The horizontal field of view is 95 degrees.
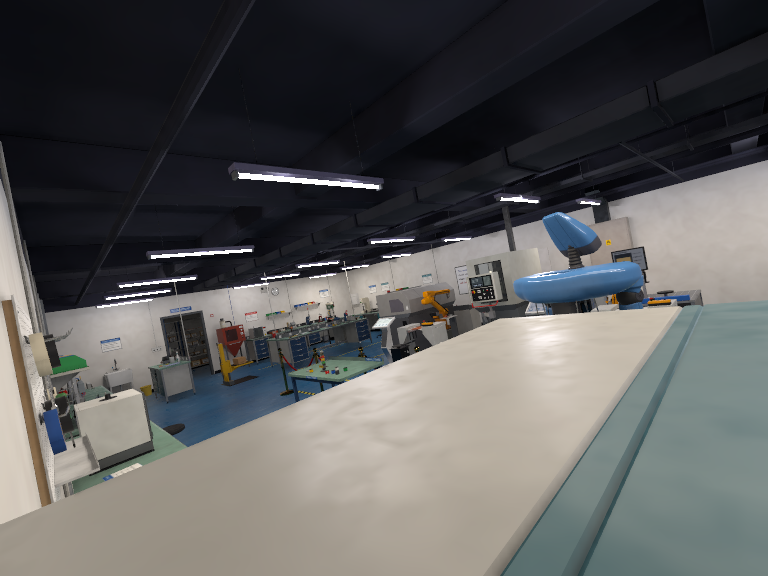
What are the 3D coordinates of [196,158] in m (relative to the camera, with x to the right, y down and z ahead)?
(-1.747, -1.206, 3.280)

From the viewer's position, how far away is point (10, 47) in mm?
1763

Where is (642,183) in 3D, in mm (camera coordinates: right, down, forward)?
(5209, -2106, 7096)

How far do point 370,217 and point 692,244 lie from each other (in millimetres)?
6905

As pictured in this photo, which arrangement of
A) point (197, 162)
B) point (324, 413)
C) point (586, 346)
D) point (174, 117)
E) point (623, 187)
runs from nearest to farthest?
point (324, 413), point (586, 346), point (174, 117), point (197, 162), point (623, 187)

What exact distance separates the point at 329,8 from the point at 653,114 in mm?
2676

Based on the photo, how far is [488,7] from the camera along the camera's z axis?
2111 mm

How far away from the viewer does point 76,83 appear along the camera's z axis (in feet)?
6.859

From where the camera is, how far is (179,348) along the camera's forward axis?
1344.3 centimetres

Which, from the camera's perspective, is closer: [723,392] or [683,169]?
[723,392]

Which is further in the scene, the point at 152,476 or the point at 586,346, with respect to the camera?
the point at 586,346

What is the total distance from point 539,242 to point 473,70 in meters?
7.987

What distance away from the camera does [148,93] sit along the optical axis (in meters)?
2.299

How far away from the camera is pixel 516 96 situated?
332.0 centimetres

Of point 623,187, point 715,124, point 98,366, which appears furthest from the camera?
point 98,366

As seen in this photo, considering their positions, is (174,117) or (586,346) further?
(174,117)

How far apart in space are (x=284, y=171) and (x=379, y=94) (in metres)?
1.142

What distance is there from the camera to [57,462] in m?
1.154

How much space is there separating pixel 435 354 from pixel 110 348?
1216.0 cm

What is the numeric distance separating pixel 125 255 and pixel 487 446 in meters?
7.217

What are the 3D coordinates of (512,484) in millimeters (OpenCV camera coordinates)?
(44, 67, 120)

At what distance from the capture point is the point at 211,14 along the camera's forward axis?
5.885 feet

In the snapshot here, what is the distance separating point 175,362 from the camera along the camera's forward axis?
9.121 metres
